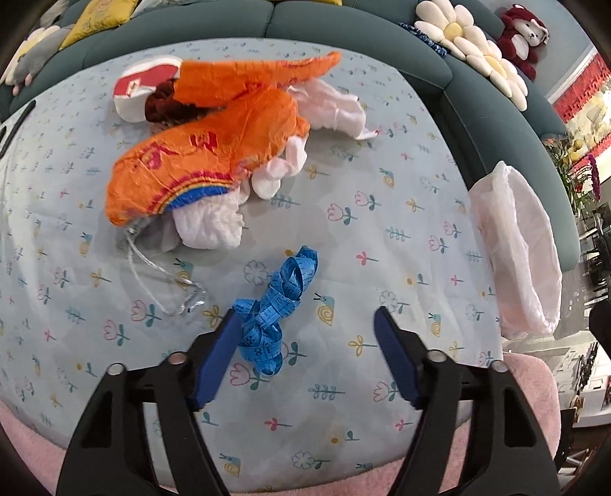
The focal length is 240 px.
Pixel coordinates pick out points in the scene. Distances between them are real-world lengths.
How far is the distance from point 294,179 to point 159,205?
108 mm

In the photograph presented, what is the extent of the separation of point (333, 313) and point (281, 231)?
0.067 metres

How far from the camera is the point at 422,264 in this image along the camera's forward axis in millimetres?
180

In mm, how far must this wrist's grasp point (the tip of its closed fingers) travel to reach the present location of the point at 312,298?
23

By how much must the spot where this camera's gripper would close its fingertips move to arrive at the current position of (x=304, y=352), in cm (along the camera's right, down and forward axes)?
(-0.1, 3.2, 0.9)

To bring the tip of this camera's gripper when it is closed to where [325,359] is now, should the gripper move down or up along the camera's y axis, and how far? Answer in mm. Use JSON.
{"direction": "down", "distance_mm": 38}

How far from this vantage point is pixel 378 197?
7.62 inches

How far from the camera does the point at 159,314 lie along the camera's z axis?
0.417ft

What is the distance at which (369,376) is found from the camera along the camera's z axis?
14.1 centimetres

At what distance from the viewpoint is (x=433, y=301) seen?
0.171m

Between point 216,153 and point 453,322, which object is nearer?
point 216,153

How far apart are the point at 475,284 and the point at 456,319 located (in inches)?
1.82

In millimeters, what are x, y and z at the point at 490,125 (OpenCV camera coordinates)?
(581, -385, 492)

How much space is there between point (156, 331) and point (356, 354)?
5.28 inches

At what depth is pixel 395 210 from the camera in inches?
7.61

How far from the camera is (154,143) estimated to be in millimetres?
113

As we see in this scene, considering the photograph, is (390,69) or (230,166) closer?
(230,166)

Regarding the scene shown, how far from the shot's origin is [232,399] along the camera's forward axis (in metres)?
0.120

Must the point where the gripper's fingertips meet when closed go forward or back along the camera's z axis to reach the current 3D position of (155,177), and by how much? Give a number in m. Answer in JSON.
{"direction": "back", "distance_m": 0.029}

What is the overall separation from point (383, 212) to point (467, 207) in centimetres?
12.2

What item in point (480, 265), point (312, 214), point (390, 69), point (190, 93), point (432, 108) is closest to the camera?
point (190, 93)

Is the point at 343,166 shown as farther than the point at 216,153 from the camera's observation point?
Yes

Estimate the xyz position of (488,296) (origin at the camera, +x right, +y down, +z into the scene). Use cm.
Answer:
(18.6, 5.0, 18.4)

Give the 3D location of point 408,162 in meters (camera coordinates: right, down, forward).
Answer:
(0.107, -0.090, 0.220)

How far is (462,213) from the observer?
0.702 feet

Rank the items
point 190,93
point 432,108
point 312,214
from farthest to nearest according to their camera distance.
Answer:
point 432,108, point 312,214, point 190,93

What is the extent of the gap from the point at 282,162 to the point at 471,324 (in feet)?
0.709
